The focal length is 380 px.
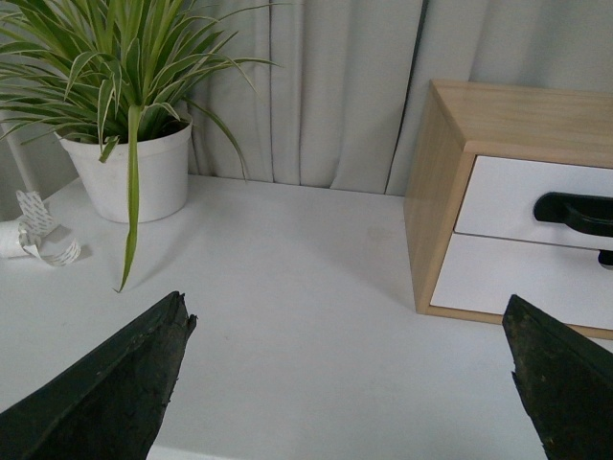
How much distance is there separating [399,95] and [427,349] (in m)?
0.37

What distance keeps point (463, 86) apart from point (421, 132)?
0.264 feet

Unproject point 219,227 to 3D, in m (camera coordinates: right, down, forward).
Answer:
(-0.132, -0.012, 0.584)

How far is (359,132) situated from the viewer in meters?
0.62

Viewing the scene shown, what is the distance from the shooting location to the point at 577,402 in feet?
0.25

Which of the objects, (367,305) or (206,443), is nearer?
(206,443)

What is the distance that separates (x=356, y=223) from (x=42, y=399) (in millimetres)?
563

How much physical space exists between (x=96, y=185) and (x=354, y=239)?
37.6cm

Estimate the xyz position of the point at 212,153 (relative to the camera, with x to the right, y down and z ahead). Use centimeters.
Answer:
(-17.2, -14.9, 69.8)

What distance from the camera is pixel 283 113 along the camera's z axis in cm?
62.1

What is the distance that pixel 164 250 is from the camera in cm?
52.8

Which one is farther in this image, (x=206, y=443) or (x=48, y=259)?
(x=48, y=259)

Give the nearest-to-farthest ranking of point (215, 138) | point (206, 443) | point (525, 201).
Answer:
1. point (206, 443)
2. point (525, 201)
3. point (215, 138)

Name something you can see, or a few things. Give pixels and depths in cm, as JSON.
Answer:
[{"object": "cabinet", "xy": [437, 191], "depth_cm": 41.7}]

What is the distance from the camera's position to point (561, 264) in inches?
14.80

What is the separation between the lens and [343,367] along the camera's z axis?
38.3 centimetres

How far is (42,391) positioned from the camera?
0.213ft

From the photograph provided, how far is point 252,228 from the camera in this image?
586 millimetres
